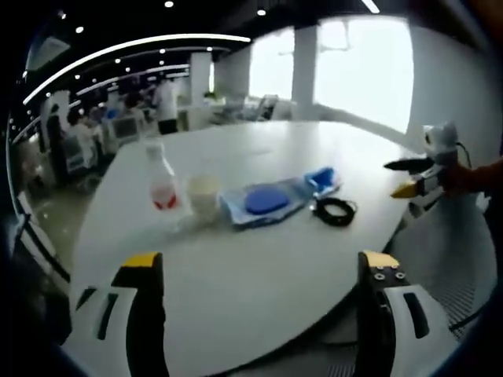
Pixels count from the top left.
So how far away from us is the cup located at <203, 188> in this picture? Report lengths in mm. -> 323 mm
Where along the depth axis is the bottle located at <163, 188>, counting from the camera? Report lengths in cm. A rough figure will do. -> 25 cm
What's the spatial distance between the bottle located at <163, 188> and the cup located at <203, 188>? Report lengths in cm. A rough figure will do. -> 9 cm
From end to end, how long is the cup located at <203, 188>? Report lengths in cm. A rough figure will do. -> 10 cm
